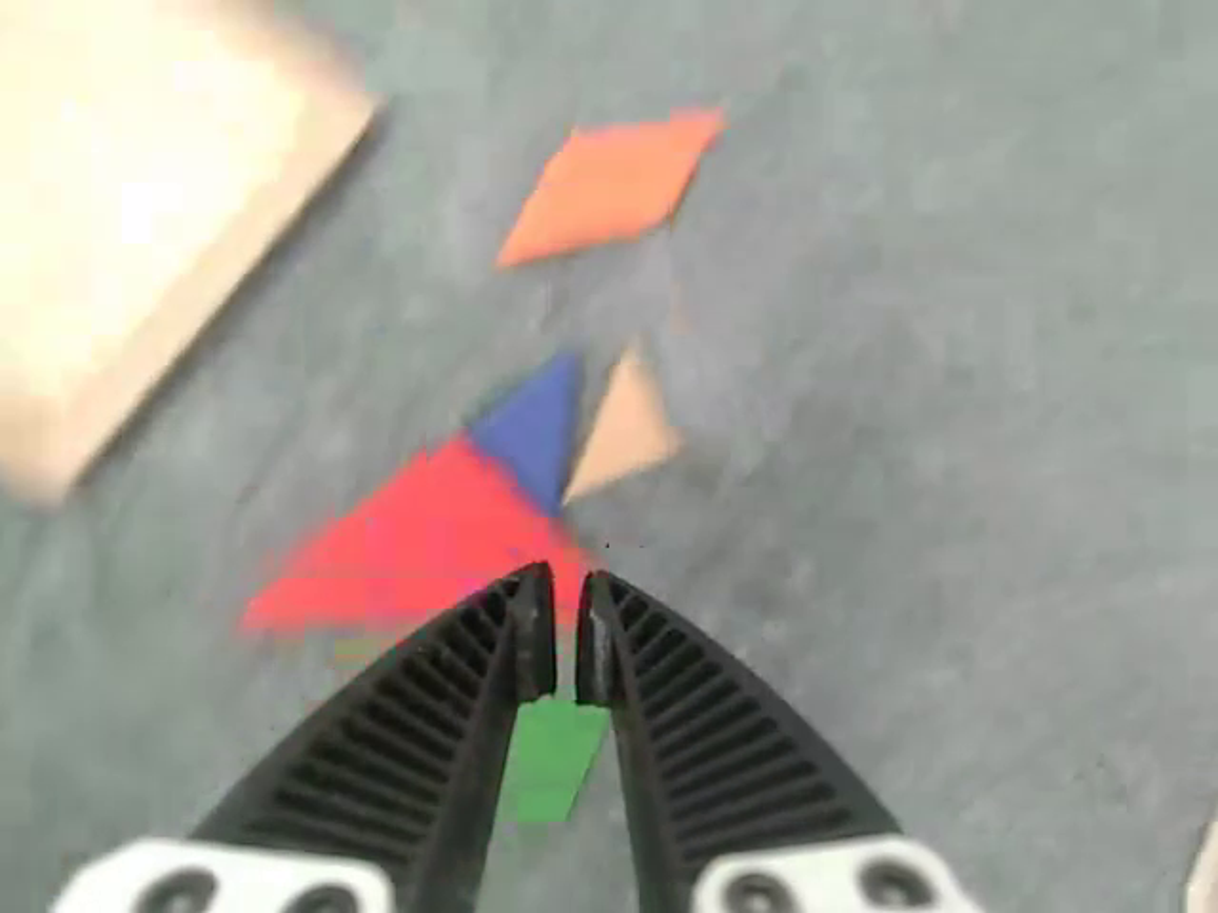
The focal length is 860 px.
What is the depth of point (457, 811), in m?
0.086
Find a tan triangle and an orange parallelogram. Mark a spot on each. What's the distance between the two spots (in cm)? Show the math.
Tan triangle: at (627, 434), depth: about 24.0 cm
Orange parallelogram: at (609, 181), depth: about 23.0 cm
Offset in the image plane: about 6.8 cm
Depth offset = 24.0 - 23.0 = 1.0 cm
Straight-line distance = sqrt(offset in the image plane^2 + depth offset^2) = sqrt(6.8^2 + 1.0^2) = 6.9 cm
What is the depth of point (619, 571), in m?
0.243
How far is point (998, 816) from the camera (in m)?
0.297
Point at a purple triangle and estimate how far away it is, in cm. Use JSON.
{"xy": [535, 425], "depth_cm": 22.7}
